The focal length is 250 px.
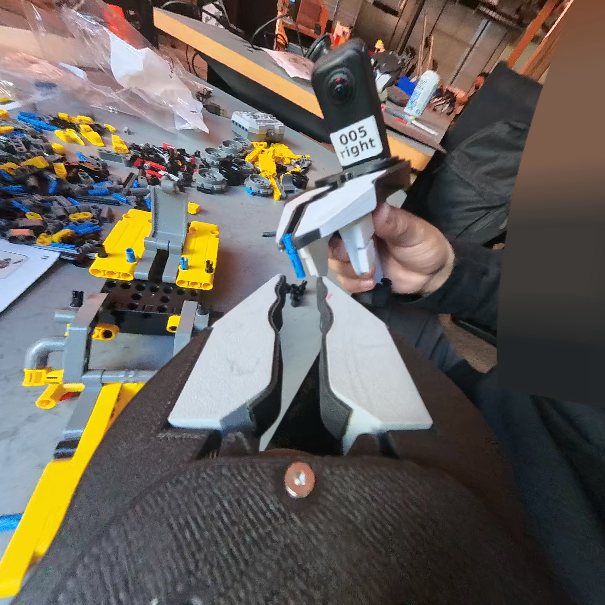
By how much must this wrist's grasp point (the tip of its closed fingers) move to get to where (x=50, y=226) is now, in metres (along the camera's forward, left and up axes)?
(0.043, 0.193, 0.044)

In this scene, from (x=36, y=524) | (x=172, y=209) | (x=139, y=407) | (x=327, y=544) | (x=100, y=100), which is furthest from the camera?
(x=100, y=100)

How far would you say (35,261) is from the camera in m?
0.177

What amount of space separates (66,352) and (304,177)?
0.369m

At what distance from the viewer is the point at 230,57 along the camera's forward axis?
23.05 inches

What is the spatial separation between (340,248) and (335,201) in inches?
2.93

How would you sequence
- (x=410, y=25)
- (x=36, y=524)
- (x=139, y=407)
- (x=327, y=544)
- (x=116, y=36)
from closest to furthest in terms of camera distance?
(x=327, y=544), (x=139, y=407), (x=36, y=524), (x=116, y=36), (x=410, y=25)

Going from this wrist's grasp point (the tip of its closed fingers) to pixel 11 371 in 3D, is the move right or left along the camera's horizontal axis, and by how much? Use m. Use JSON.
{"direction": "left", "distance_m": 0.156}

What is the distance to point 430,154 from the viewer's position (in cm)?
55.4

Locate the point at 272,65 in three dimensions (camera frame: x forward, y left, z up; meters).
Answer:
(0.626, 0.075, 0.585)

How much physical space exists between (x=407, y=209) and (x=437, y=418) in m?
1.123

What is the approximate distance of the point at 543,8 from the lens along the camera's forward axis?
404.0 centimetres

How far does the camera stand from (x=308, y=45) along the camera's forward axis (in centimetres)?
301.1

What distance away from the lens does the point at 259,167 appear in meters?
0.392

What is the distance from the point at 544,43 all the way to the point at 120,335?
4.146 meters

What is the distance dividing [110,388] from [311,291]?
6.88 inches

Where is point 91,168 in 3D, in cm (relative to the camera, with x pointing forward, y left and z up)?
(25.0, 20.8, 13.2)

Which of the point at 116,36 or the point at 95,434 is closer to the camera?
the point at 95,434

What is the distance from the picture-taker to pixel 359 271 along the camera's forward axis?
174 millimetres

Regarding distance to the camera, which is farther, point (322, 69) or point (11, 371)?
point (322, 69)

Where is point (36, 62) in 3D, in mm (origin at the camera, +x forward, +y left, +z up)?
(319, 335, 302)

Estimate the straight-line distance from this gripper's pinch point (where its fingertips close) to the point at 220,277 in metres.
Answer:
0.108

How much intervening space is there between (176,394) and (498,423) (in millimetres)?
230

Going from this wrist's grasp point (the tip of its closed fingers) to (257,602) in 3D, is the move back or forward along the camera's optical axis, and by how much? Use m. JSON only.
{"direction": "back", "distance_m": 0.115}

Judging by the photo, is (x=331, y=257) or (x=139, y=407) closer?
(x=139, y=407)

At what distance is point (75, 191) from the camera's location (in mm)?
231

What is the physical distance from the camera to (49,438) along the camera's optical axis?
0.406 feet
